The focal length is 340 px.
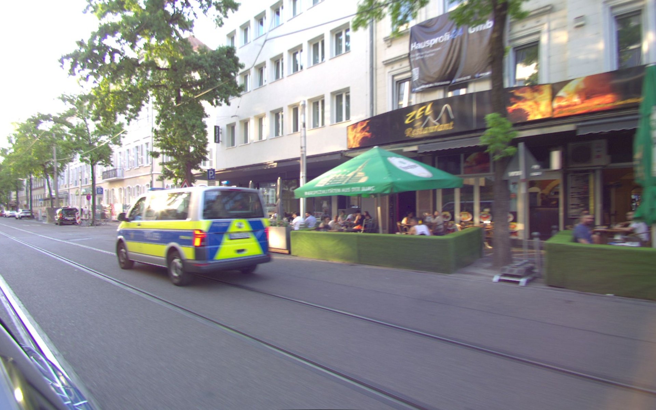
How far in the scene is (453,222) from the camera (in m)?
13.4

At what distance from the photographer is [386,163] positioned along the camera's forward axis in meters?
9.59

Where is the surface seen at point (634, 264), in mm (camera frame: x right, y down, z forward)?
(5211, 991, 5698)

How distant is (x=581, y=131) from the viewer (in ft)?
30.7

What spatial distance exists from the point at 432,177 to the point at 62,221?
39.6m

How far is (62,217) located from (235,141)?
24.6m

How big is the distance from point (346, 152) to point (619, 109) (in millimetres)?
8239

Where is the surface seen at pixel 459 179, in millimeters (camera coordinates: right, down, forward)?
(4353, -758, 10861)

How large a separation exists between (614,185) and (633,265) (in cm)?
615

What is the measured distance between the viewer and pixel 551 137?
1012cm

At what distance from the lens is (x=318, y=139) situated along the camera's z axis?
17887 mm

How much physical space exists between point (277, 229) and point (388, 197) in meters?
9.14

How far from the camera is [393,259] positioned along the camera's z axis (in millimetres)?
8745

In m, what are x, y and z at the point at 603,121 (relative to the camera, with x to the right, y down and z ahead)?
(6.75, -1.93, 8.20)

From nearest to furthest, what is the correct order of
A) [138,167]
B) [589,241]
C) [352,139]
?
[589,241]
[352,139]
[138,167]

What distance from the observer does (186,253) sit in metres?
6.78

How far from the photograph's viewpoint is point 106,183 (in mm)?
42522

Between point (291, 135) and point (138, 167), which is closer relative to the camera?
point (291, 135)

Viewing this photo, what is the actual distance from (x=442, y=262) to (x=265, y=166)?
37.3ft

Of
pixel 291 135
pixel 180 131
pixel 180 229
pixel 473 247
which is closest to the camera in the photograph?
pixel 180 229

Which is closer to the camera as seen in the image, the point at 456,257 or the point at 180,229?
the point at 180,229

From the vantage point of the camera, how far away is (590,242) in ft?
20.4

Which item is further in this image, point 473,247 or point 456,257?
point 473,247
